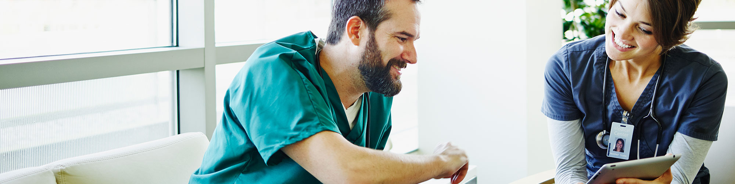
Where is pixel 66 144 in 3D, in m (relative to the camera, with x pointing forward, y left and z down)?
(1.95, 1.06, 0.19)

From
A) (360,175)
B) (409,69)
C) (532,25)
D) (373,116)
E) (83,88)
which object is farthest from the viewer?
(409,69)

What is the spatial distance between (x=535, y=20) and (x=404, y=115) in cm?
111

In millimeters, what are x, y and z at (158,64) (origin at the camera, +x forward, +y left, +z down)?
(1979, 749, -97)

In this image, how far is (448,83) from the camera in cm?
326

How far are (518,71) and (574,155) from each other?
1.17 m

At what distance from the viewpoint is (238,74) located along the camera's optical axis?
51.8 inches

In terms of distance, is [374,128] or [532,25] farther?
[532,25]

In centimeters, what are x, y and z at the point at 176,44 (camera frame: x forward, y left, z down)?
(223, 77, -19)

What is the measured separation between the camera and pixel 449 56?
3.20 metres

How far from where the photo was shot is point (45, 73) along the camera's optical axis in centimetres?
170

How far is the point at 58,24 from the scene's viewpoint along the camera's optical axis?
1.88 m

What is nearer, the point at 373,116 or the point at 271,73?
the point at 271,73

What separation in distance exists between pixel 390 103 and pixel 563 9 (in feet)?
7.31

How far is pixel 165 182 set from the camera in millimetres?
1743

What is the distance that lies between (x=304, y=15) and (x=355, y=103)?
1435 millimetres

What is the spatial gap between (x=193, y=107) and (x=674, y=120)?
5.72 ft

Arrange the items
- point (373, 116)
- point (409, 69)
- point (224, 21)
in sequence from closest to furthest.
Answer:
point (373, 116) → point (224, 21) → point (409, 69)

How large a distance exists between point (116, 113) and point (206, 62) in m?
0.38

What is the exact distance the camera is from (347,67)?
141 cm

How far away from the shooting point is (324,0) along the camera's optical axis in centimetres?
298

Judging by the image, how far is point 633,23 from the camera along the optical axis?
1643 millimetres

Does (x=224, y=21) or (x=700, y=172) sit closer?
(x=700, y=172)
